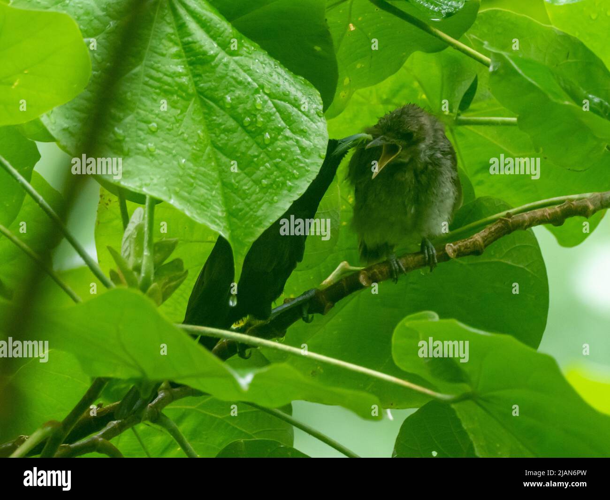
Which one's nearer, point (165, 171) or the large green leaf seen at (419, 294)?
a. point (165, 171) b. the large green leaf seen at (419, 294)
a.
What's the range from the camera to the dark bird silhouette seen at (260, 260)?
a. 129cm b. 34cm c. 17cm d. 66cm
d.
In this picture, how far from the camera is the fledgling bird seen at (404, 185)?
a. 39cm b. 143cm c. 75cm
c.
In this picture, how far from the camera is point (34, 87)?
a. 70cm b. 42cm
b.
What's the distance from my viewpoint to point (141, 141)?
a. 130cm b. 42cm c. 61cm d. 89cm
b.
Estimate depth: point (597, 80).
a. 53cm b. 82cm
a.
